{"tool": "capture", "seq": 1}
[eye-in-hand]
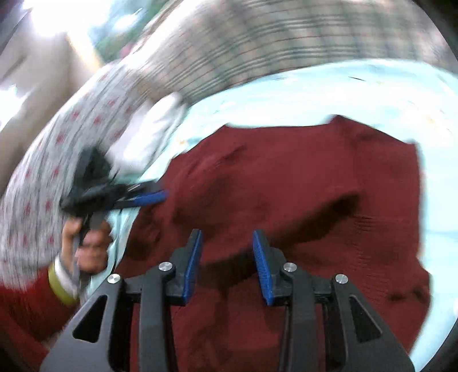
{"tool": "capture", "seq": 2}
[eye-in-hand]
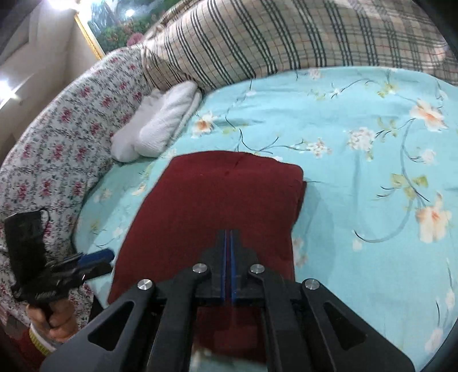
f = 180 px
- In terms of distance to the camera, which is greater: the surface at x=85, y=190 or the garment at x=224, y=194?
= surface at x=85, y=190
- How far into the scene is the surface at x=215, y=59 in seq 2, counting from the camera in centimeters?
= 45.0
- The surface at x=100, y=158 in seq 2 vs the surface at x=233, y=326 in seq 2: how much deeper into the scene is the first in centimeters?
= 40.6
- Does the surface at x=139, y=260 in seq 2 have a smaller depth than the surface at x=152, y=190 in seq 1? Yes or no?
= Yes.
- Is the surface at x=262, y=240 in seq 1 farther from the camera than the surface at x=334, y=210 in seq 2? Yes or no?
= No.
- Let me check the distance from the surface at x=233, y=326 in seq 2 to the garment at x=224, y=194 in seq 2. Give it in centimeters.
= 13.1
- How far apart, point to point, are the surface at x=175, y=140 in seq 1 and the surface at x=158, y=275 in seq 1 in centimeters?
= 46.4
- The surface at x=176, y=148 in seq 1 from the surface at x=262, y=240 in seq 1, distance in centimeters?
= 41.7
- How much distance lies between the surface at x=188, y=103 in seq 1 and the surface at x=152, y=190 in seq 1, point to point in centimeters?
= 46.9
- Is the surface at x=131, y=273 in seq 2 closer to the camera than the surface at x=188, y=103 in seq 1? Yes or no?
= Yes.
